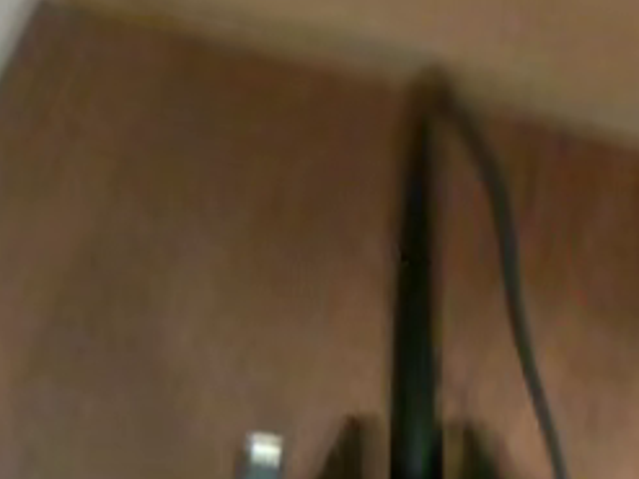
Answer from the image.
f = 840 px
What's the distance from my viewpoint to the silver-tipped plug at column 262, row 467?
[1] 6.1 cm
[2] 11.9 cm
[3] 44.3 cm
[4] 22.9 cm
3
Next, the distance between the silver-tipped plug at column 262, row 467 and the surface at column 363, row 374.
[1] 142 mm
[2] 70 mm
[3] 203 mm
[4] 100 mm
2
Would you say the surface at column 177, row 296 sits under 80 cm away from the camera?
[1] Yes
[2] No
1
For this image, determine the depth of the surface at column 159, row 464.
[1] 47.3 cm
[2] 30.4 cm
1
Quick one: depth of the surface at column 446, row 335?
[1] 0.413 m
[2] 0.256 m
1
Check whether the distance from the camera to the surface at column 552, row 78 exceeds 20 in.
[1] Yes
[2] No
2
